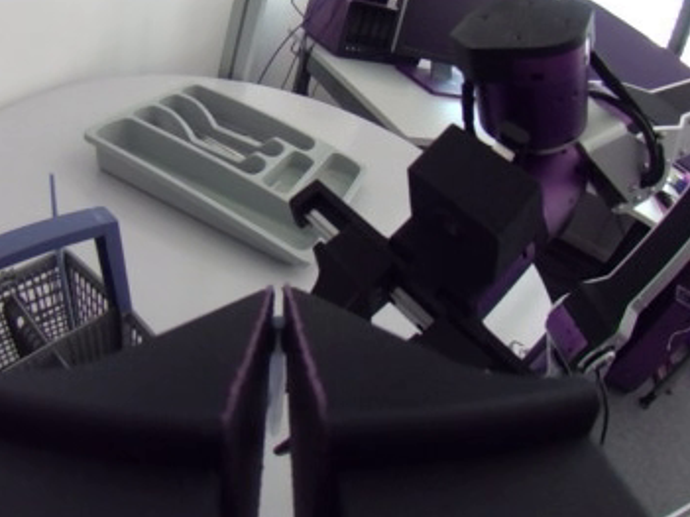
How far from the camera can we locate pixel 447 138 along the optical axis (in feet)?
0.50

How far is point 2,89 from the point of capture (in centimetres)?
57.5

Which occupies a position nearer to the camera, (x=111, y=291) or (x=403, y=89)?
(x=111, y=291)

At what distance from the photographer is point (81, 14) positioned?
2.178 feet

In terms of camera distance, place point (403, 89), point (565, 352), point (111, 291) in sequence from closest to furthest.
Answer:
point (111, 291), point (565, 352), point (403, 89)

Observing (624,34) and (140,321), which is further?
(624,34)

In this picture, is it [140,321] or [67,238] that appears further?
[140,321]

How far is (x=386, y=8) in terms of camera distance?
1.26 meters

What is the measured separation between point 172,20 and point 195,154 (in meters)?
0.63

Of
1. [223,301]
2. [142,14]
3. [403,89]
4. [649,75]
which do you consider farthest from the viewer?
[649,75]

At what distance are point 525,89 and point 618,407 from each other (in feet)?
6.36

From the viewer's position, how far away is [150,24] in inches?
34.79

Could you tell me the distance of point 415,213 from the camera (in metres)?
0.18

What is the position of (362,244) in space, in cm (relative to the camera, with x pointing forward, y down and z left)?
(19.5, -0.6, -0.8)

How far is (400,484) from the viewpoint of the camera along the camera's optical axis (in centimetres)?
4.2

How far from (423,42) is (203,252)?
1.00 metres

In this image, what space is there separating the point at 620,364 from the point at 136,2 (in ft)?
6.70

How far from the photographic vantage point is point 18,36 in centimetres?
54.9

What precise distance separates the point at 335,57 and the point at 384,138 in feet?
1.77

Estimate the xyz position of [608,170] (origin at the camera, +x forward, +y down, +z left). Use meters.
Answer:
(0.197, -0.039, -0.137)

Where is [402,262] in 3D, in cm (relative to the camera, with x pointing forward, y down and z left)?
(18.7, 0.2, -2.4)

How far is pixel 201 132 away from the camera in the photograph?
0.70m

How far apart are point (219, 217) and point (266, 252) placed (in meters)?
0.07
